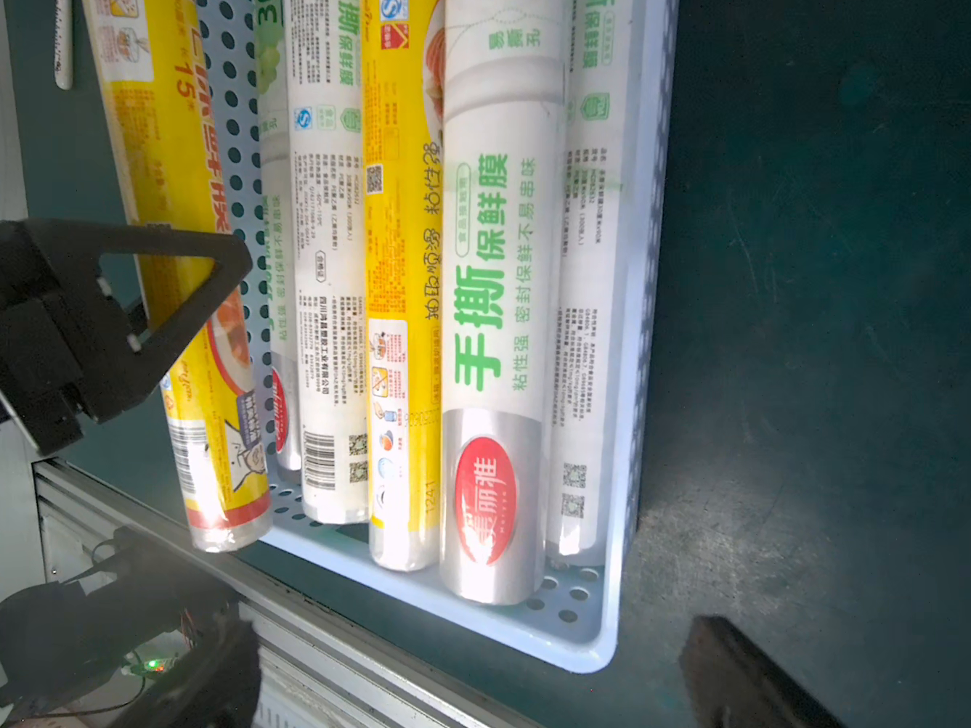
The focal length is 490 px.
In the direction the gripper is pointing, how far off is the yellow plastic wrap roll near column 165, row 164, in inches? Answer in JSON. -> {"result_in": 5.7}
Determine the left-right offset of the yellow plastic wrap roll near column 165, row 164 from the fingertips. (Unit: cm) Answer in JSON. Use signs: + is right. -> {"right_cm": -12.3}
